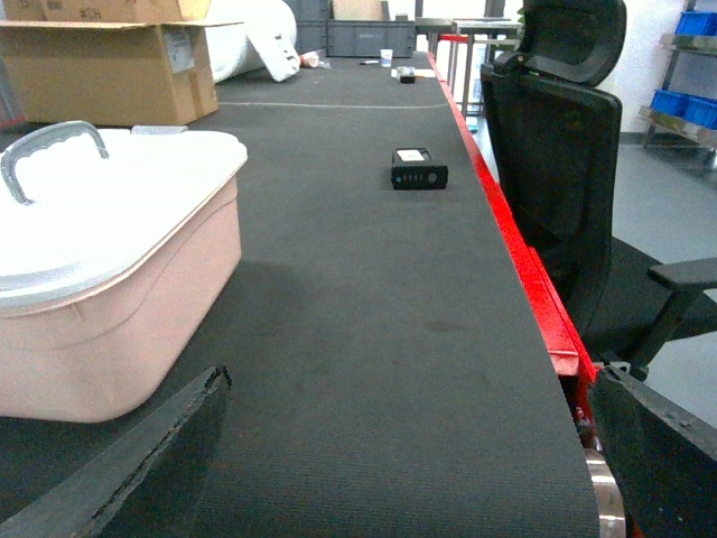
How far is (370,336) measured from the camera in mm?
454

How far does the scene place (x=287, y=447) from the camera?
0.344 m

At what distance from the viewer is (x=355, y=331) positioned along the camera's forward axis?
0.461 m

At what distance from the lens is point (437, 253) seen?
0.609 m

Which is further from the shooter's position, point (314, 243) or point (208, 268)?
point (314, 243)

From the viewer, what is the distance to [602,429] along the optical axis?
0.311 ft

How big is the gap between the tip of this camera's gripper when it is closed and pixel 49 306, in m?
0.242

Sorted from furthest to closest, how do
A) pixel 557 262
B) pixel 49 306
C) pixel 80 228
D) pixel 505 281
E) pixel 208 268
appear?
pixel 557 262
pixel 505 281
pixel 208 268
pixel 80 228
pixel 49 306

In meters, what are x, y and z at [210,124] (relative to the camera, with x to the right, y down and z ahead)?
(-0.437, -0.431, 1.256)

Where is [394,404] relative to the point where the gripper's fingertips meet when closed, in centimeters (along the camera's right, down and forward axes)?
(1.6, 8.4, 27.7)

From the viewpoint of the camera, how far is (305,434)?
35.4 centimetres

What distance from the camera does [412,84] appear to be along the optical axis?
189.3 centimetres

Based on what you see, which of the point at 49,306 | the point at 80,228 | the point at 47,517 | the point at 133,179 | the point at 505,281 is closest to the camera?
the point at 47,517

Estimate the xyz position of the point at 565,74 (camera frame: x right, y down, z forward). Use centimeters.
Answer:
(37.5, -38.2, 83.4)

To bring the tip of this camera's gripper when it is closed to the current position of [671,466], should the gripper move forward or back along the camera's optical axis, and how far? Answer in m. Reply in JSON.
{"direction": "back", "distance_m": 0.026}

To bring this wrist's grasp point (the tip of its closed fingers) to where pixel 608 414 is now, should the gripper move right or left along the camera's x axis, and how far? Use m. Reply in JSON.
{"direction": "right", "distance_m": 0.041}

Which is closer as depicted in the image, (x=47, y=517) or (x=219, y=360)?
(x=47, y=517)

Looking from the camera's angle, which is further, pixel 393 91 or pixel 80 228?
pixel 393 91

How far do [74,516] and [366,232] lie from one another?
24.22 inches

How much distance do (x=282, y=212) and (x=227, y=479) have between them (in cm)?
48.2

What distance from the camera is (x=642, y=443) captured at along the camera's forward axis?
8.1 cm

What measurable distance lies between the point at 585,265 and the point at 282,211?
672 millimetres

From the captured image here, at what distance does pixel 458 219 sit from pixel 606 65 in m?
0.417

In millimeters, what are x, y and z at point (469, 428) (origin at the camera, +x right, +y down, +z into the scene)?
(84, 121, 358)

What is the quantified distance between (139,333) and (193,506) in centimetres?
27.8

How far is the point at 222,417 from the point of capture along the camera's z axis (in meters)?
0.102

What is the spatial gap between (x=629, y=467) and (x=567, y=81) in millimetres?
910
